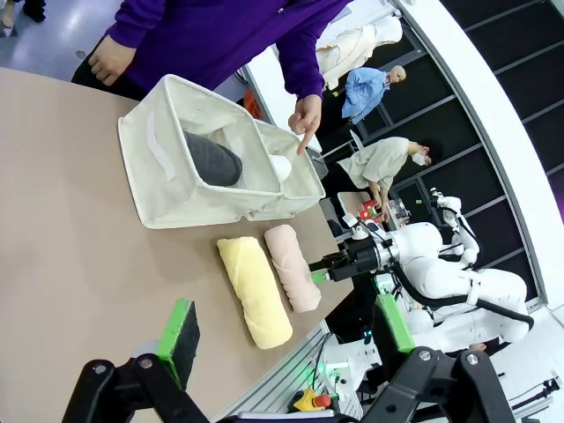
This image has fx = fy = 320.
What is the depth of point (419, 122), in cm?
373.5
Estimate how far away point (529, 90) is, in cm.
278.6
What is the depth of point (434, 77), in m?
3.551
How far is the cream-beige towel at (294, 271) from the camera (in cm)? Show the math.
Physical span ≈ 21.6 cm
Edge pixels: (275, 226), (310, 310)
Span in the image = √((310 − 275)² + (310 − 226)²) = 91 px
Distance from the camera = focal length × physical span ÷ span in the image = 320 × 21.6 ÷ 91 = 76.0 cm
